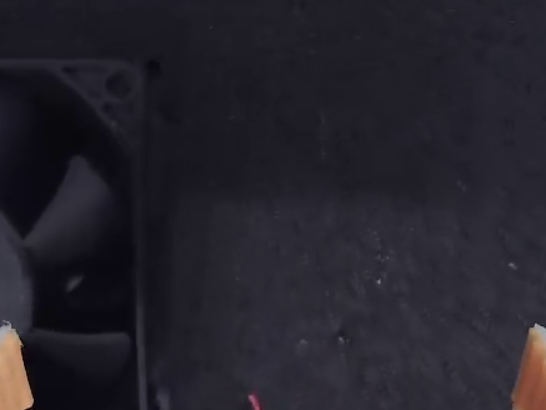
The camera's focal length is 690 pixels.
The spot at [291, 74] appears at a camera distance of 148 mm.
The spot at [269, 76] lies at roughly 148 mm from the camera.
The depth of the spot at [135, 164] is 122 mm.
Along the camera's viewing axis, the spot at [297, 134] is 151 mm out.
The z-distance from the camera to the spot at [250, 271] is 159 mm.
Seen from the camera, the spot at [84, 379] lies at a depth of 141 mm.
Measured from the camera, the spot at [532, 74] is 145 mm away.
